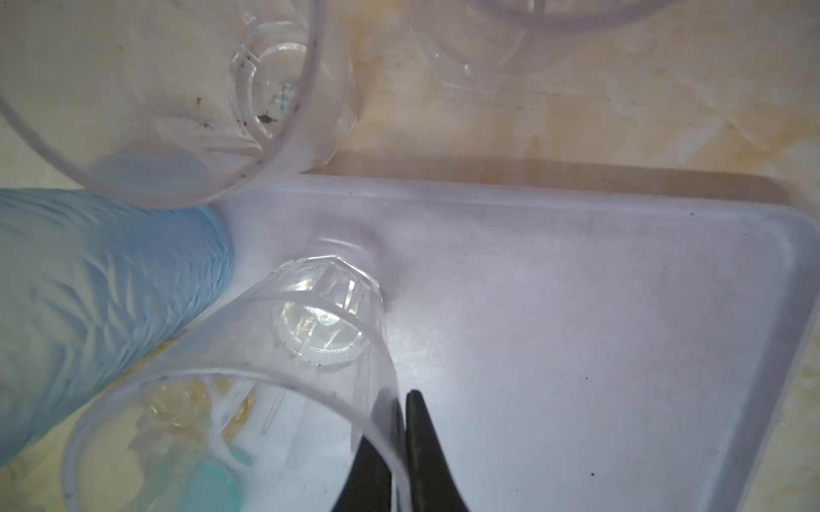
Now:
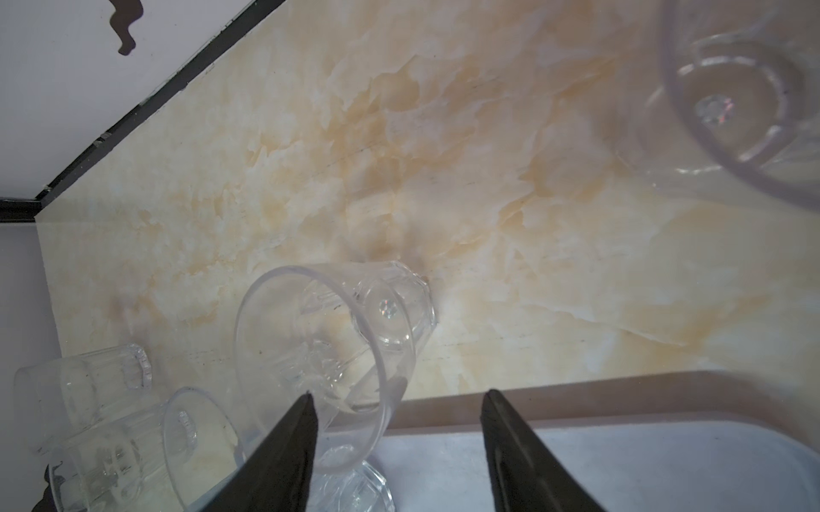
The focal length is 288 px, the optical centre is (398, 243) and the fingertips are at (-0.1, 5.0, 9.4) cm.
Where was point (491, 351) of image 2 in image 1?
[589, 113]
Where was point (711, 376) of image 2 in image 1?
[767, 183]
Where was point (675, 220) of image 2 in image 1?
out of view
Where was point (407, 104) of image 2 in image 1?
out of view
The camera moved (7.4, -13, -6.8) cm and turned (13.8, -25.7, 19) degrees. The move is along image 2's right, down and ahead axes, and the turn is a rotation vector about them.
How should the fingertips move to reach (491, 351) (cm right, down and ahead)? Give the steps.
Match in image 1: (589, 113)
Lens distortion: small
Without the rotation = (589, 113) rotated by (-13.8, 25.7, -19) degrees = (744, 52)
Disparity in y = 52 - 351 = -299 px
Pixels from centre = 52 - 243 = -191 px
Depth = (focal length × move down - pixels from centre × move ahead) / disparity = (288 × (-13) - (-191) × (-6.8)) / (-299) = (-3744 - 1298.8) / (-299) = -5042.8 / (-299) = 16.9 cm
Right of the camera ≈ 5.5 cm
Down from the camera ≈ 6.0 cm
Offset = (right, down, depth) - fingertips = (5.5, 6.0, 16.9) - (-0.1, 5.0, 9.4) = (5.6, 1.0, 7.5) cm
If I closed now, would that point be between the fingertips? no
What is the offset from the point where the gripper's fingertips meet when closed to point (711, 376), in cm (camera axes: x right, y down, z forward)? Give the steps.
Match in image 1: (767, 183)
Lens distortion: small
Without the rotation = (767, 183) rotated by (-13.8, 25.7, -19) degrees = (1363, -82)
Disparity in x = 1363 - 711 = 652 px
Pixels from centre = 1363 - 398 = 965 px
Depth = (focal length × move right - pixels from centre × move ahead) / disparity = (288 × 7.4 - 965 × (-6.8)) / 652 = (2131.2 - (-6562)) / 652 = 8693.2 / 652 = 13.3 cm
Right of the camera ≈ 14.5 cm
Down from the camera ≈ 5.8 cm
Offset = (right, down, depth) - fingertips = (14.5, 5.8, 13.3) - (-0.1, 5.0, 9.4) = (14.6, 0.8, 3.9) cm
If I closed now, would that point be between the fingertips? no
